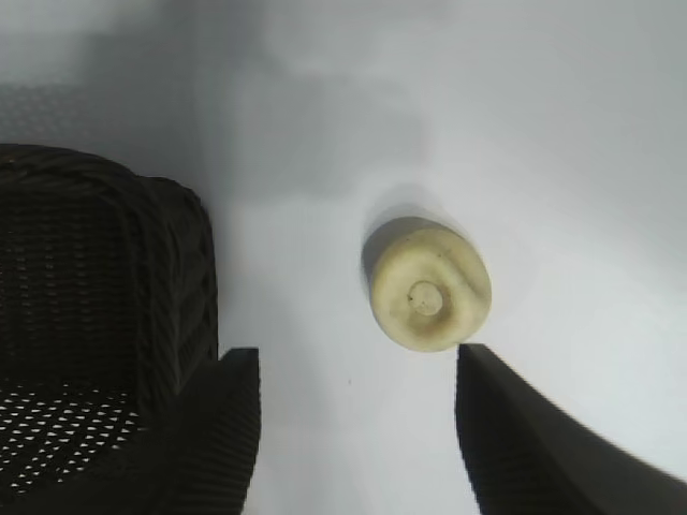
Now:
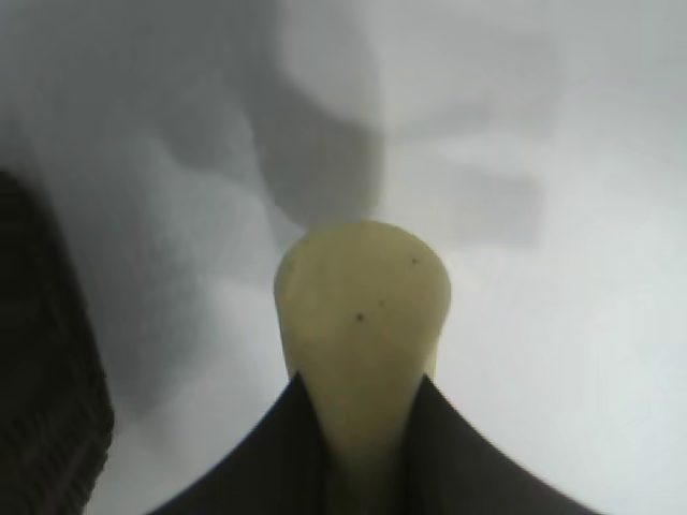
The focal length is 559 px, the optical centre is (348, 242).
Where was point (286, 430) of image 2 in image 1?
on the gripper
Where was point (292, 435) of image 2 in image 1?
on the gripper
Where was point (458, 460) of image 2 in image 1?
on the gripper
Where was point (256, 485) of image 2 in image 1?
on the gripper
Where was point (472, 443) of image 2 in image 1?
on the gripper
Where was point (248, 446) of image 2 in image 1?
on the gripper
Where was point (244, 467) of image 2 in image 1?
on the gripper
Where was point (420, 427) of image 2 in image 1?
on the gripper
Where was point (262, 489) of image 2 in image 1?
on the gripper
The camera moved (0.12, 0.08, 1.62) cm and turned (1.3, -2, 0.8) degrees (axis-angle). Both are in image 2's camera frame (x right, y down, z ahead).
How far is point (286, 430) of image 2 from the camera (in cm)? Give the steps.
Same point in image 1: it moves with the camera, so can't triangulate
Estimated depth ≈ 8.6 cm
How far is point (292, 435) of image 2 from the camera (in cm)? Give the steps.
Same point in image 1: it moves with the camera, so can't triangulate
Estimated depth ≈ 8.6 cm
